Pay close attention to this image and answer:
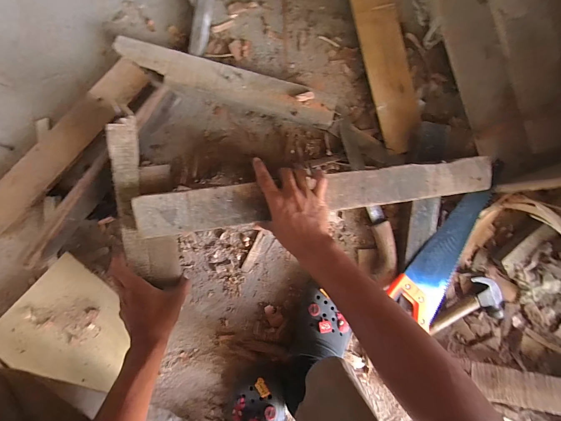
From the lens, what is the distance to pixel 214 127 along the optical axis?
52.9 cm

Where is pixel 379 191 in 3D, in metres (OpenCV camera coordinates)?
(0.168, -0.032, 0.470)

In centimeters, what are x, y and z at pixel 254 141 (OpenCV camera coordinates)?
(-5.1, -13.4, 54.1)

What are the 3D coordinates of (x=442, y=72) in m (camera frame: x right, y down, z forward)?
(0.339, -0.289, 0.579)

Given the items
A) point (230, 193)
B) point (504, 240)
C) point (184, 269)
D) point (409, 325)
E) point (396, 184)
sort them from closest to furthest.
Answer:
point (409, 325) → point (230, 193) → point (396, 184) → point (184, 269) → point (504, 240)

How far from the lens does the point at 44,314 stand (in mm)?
481

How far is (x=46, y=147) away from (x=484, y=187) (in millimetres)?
778

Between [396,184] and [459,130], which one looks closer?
[396,184]

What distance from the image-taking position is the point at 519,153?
0.543 meters

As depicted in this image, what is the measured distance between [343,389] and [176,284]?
0.978 ft

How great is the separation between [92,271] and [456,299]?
71.3 cm

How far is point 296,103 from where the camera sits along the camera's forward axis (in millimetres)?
507

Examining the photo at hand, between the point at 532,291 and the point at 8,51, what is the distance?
1.125 m

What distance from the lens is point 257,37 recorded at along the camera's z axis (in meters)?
0.543

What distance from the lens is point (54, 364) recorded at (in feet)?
1.592

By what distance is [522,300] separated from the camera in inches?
23.82

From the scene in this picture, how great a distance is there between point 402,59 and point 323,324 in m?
0.542

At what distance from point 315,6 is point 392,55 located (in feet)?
0.607

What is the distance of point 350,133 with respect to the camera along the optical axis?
1.814 feet

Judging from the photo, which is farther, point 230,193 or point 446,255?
point 446,255

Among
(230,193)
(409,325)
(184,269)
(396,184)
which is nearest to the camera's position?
(409,325)

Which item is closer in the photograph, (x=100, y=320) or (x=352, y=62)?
(x=100, y=320)

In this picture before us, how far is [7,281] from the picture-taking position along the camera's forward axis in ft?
1.627
